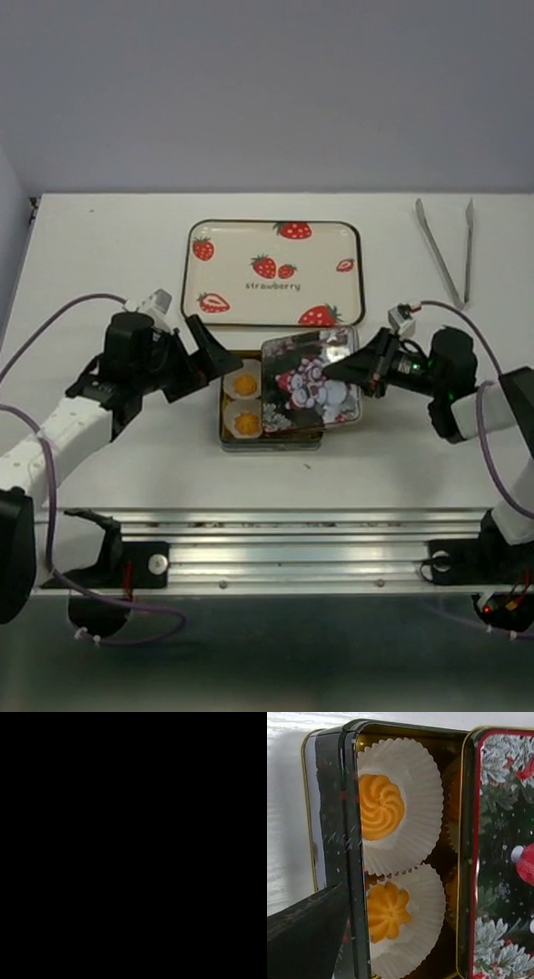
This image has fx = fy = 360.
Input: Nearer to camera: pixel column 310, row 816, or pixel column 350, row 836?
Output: pixel column 350, row 836
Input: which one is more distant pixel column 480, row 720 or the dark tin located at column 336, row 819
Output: pixel column 480, row 720
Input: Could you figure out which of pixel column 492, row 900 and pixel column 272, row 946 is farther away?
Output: pixel column 492, row 900
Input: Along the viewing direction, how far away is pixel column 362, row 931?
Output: 19.3 cm
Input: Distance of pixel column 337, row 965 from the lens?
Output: 22.3 cm
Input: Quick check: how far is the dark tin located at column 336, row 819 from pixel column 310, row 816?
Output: 2.9 cm
